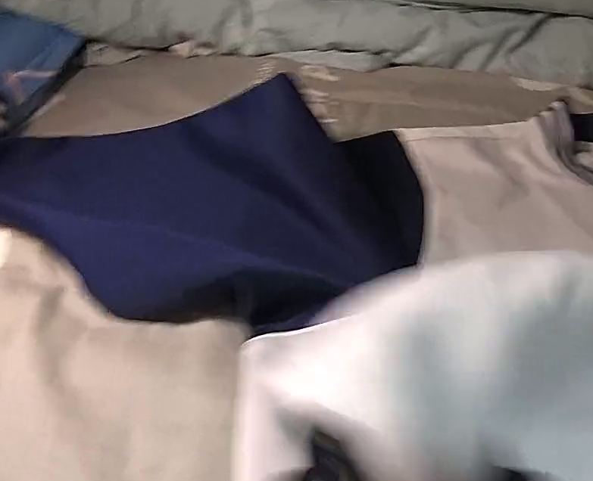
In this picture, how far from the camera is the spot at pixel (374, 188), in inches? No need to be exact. 13
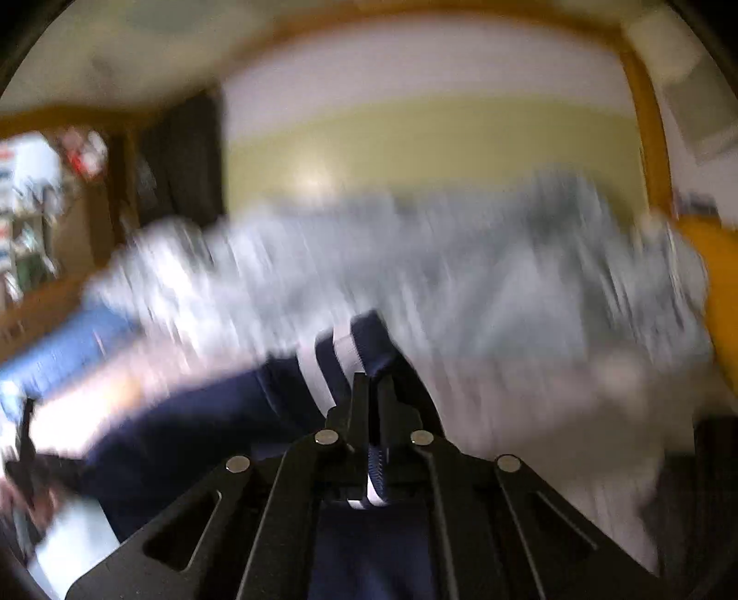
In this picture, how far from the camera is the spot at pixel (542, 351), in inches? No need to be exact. 15
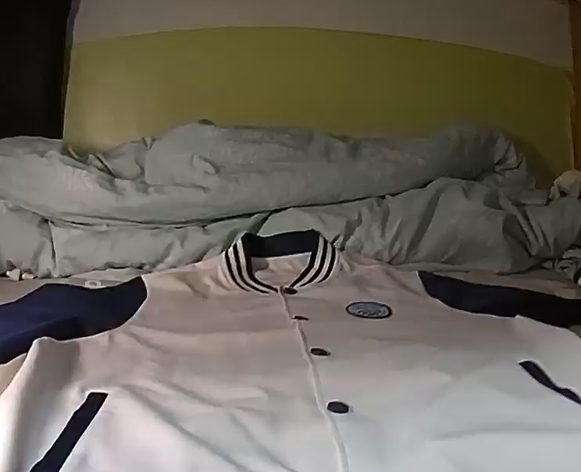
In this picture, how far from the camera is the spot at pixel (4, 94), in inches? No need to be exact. 41
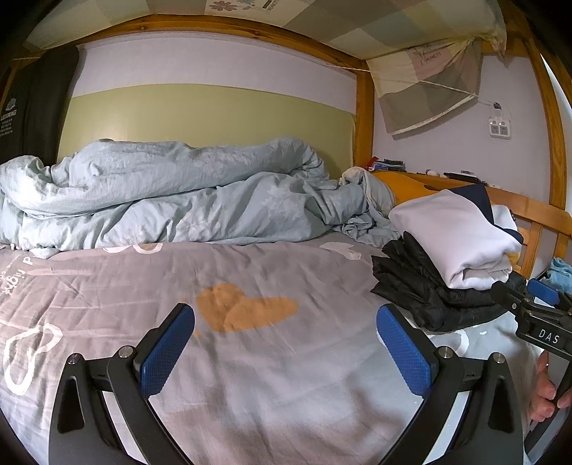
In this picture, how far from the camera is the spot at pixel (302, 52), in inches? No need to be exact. 32
